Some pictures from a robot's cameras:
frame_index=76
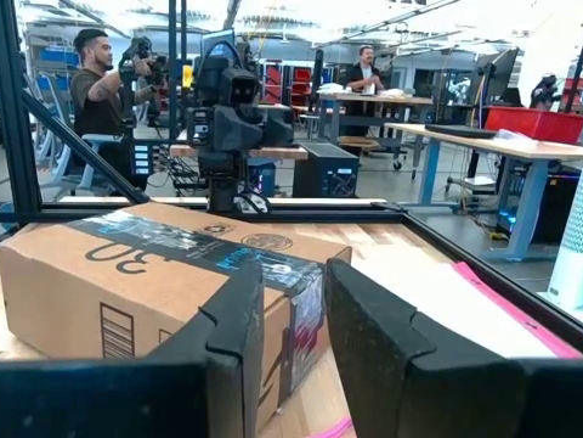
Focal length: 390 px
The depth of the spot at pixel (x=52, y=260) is 0.33 m.
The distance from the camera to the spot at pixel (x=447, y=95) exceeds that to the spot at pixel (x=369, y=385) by 4.53 m.
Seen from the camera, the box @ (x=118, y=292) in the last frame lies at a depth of 0.29 m.
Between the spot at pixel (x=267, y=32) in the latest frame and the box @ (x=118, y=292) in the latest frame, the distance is 4.46 m.
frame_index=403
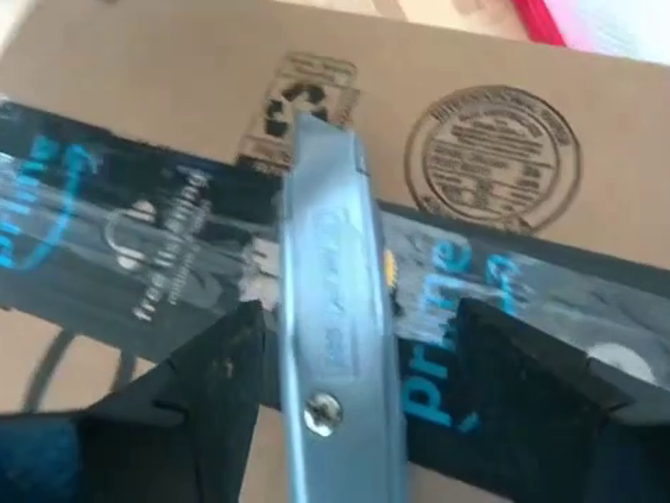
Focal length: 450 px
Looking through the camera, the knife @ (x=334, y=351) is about 0.12 m away.
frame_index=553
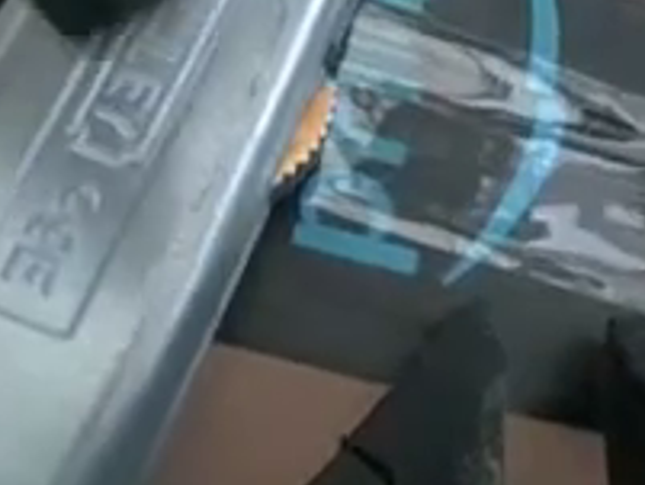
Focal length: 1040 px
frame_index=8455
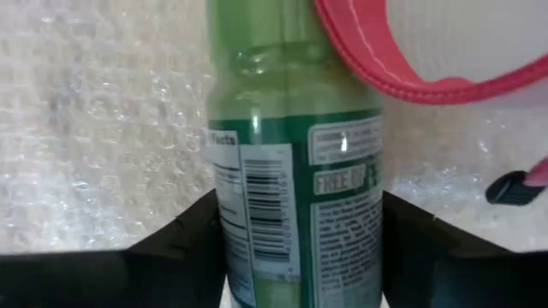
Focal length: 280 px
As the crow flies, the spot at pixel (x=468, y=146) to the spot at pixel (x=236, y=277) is 0.10 m.
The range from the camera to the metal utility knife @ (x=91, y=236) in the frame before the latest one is 0.09 m.
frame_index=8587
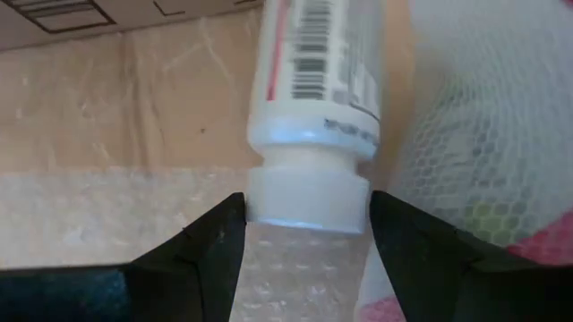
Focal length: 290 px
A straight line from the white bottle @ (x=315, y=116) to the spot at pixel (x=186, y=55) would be 0.10 m long.
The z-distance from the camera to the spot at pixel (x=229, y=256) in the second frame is 0.15 m.
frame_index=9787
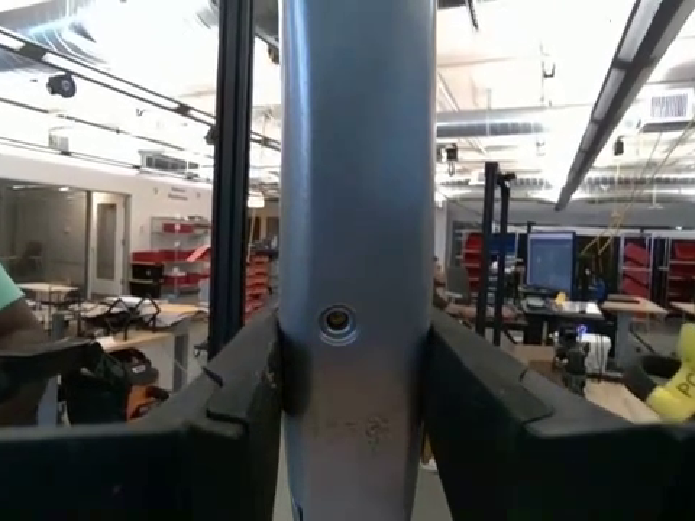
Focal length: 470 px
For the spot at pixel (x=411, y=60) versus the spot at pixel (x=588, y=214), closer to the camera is the spot at pixel (x=411, y=60).
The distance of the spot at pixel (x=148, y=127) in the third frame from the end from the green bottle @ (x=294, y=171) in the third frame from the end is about 0.08 m.
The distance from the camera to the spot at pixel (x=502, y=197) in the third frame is 0.11 m.
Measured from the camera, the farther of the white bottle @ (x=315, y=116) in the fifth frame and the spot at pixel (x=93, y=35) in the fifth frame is the spot at pixel (x=93, y=35) in the fifth frame.
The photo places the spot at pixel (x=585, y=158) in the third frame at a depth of 0.11 m.
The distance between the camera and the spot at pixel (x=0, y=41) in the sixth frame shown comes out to 2.39 m.
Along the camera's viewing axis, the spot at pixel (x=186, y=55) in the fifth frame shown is 0.15 m out.
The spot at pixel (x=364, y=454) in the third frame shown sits 0.08 m from the camera.
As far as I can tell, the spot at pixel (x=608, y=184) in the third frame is 0.11 m from the camera.
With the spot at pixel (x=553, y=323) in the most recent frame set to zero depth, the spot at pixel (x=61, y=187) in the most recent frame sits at 1.50 m.
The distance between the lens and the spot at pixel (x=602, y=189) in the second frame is 0.13 m.
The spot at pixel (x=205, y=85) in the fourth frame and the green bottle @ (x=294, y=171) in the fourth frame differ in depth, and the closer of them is the green bottle @ (x=294, y=171) in the fourth frame.
